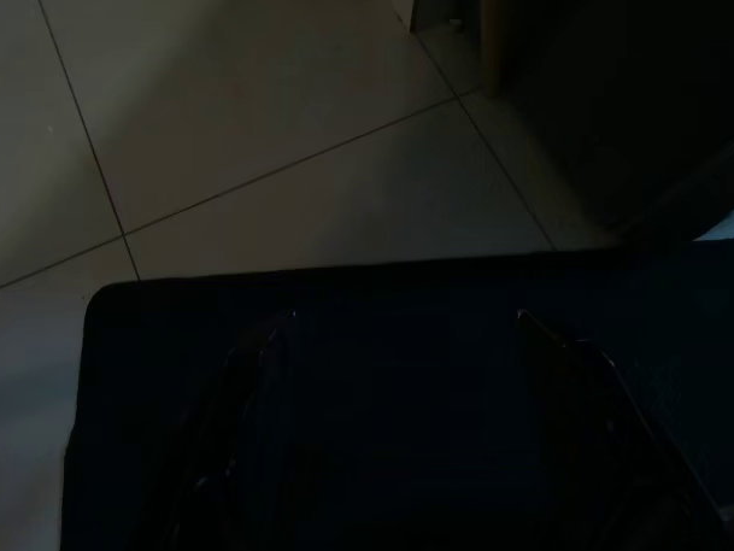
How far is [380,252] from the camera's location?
0.797 m

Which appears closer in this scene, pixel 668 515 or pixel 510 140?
pixel 668 515

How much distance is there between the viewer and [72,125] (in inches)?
34.03

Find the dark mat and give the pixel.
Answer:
[386,343]

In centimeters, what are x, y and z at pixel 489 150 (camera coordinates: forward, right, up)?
(83.8, 21.7, 21.9)

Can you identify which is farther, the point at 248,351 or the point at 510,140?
the point at 510,140

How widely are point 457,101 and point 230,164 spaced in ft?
1.370

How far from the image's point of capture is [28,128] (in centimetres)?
86.5

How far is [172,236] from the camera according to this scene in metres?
0.802

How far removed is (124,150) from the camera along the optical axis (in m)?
0.848

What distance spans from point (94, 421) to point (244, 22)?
743 mm

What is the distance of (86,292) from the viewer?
2.555 feet

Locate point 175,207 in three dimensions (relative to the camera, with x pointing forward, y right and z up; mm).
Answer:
(817, -323, 114)

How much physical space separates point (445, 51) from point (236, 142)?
1.378 ft

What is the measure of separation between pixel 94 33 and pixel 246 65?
30.7 cm

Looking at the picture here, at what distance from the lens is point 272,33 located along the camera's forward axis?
90.3 centimetres

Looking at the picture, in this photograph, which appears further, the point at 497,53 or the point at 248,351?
the point at 497,53

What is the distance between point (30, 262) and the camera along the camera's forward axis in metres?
0.798
